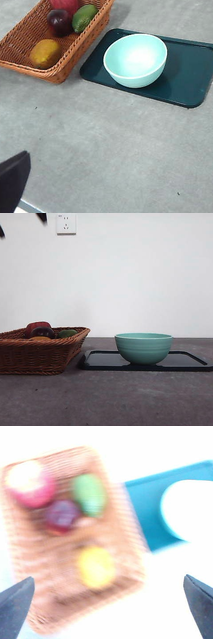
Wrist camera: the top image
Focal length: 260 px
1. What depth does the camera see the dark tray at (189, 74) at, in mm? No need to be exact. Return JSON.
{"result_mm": 498}
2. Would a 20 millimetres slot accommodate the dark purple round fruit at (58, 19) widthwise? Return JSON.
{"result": false}
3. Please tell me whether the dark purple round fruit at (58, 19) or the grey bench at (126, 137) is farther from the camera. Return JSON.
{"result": "dark purple round fruit"}
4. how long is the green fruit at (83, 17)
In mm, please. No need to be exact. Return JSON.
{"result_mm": 74}
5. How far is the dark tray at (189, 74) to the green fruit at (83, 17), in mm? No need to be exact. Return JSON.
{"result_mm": 272}
